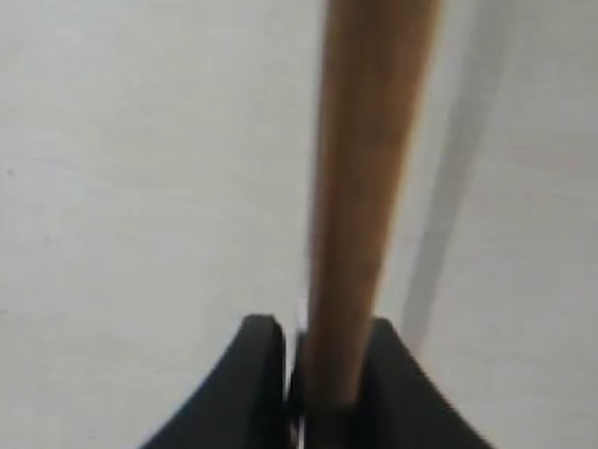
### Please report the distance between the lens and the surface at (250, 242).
around 250 mm

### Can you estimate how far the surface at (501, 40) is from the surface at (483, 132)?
around 27 mm

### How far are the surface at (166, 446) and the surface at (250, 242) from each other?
around 170 mm

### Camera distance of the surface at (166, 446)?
around 81 mm

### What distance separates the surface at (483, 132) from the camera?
around 238 mm

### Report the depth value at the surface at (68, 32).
around 228 mm

